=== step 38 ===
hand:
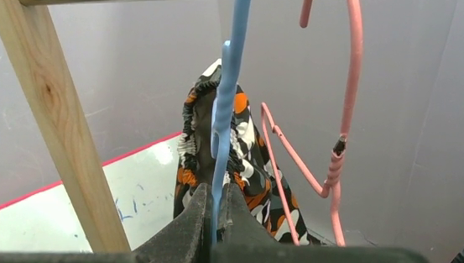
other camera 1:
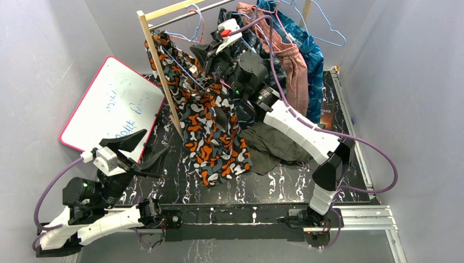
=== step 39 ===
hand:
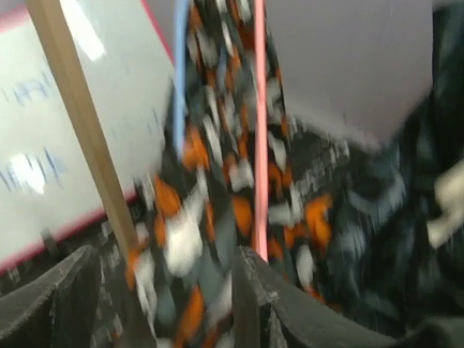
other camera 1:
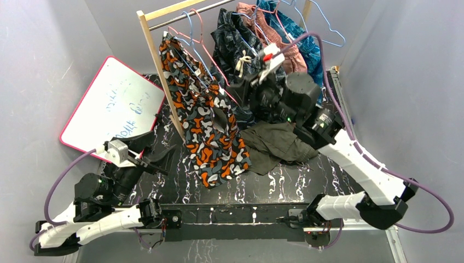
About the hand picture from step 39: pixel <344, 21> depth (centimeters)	70.8
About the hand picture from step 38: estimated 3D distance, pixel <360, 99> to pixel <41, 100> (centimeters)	50.1
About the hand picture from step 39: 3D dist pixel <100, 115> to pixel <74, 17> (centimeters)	14.3
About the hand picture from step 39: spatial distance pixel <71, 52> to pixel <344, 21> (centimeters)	48.6
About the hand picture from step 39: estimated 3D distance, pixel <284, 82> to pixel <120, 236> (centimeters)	49.2
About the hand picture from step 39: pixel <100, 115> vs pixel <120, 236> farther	pixel <100, 115>
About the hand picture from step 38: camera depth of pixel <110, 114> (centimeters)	64.7
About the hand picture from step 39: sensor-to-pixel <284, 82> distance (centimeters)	86.6
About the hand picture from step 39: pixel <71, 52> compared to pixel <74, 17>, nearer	pixel <71, 52>
